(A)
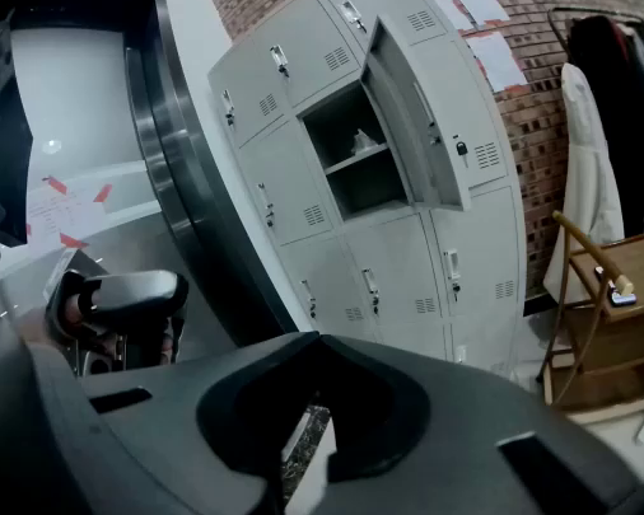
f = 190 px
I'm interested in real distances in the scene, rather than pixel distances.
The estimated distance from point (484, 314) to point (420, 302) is 26 cm.
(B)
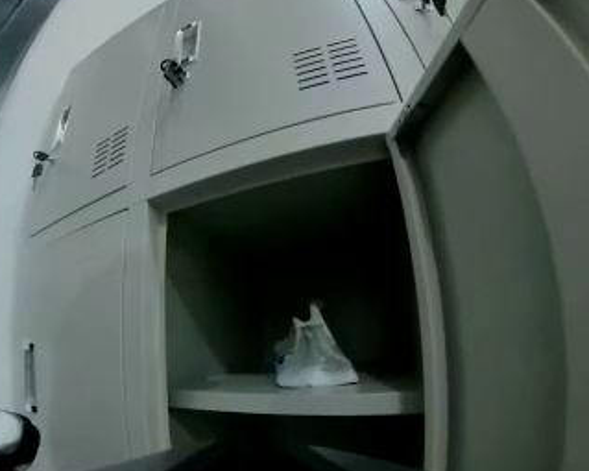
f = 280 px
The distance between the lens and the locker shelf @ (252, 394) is 24 cm.
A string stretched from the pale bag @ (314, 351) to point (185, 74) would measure 38 cm.
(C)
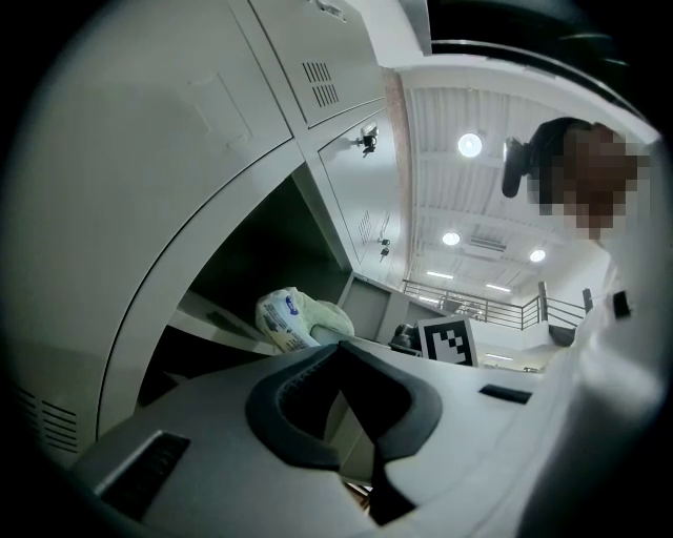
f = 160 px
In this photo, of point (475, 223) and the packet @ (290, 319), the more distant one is point (475, 223).
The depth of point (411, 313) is 33 cm.
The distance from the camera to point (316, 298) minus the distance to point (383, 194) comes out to -9 cm.
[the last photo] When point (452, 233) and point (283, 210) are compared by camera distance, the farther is point (452, 233).
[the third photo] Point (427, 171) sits 322 cm from the camera.
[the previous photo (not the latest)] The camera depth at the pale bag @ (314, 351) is 29 cm.
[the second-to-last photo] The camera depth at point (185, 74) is 34 cm.
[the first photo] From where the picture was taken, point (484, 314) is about 59 cm away.
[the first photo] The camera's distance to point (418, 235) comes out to 58 cm.
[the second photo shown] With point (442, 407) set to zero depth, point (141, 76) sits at 23 cm.
